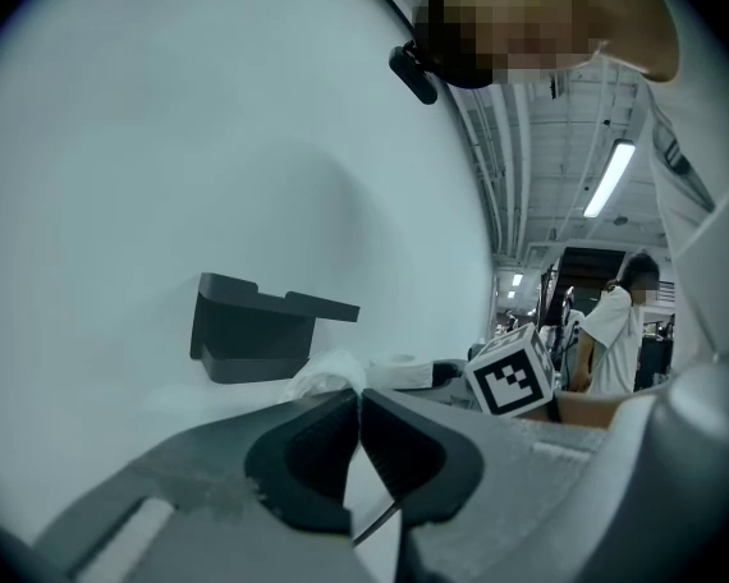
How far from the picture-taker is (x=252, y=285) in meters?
0.135

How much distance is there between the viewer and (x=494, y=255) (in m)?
3.422

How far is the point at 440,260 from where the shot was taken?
0.793m

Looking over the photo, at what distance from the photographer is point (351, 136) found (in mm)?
329

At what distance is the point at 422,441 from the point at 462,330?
58.56 inches

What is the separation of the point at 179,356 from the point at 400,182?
589 millimetres

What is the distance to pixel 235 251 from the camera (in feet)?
0.650

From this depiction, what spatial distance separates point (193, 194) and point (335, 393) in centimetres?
24.0

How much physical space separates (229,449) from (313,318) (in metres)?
0.259

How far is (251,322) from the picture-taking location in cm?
21.8

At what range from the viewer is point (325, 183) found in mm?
294

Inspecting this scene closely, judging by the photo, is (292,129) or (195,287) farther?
(292,129)

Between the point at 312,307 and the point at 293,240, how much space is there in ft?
0.417

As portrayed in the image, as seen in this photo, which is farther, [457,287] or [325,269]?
[457,287]

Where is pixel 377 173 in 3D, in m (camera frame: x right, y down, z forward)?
(0.034, -0.272, 0.404)

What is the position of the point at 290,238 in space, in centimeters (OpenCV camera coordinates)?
(-10.3, -7.5, 25.5)

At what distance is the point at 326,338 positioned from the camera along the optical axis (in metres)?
0.323

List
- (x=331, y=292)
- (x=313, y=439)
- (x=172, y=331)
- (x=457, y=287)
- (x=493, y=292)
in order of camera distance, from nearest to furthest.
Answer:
1. (x=313, y=439)
2. (x=172, y=331)
3. (x=331, y=292)
4. (x=457, y=287)
5. (x=493, y=292)

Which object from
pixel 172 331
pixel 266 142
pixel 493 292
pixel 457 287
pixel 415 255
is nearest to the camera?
pixel 172 331

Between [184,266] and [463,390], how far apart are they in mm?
327

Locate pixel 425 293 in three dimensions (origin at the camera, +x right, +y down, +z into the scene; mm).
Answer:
(214, 7, 671)

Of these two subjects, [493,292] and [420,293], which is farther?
[493,292]

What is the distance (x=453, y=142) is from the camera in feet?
3.410
